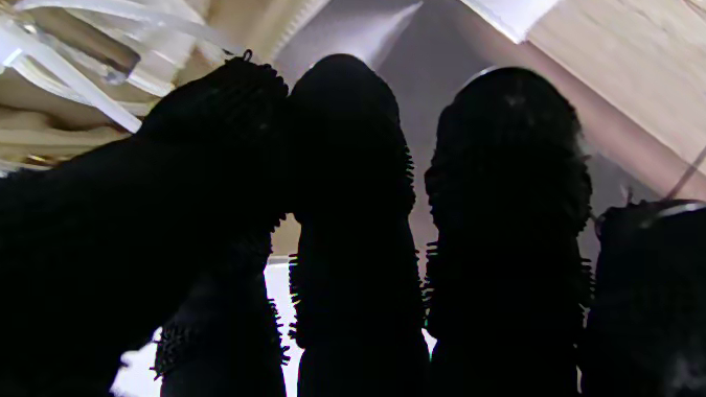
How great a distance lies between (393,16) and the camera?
40.2 centimetres

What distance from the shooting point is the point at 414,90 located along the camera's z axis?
1.345ft

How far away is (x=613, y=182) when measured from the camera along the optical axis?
437 millimetres

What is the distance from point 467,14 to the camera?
40.7 cm

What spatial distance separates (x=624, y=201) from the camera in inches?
17.30

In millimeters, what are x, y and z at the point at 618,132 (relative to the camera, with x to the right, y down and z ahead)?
(206, -51, 429)

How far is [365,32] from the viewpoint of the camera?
40.1 centimetres

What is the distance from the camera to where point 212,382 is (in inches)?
4.11

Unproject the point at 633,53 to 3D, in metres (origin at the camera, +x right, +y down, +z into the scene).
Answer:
(0.142, -0.074, 0.280)

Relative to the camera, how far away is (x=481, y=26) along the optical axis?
0.409m

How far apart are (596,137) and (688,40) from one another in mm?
218

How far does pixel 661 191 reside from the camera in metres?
0.440

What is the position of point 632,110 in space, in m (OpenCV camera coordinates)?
(0.202, -0.064, 0.401)
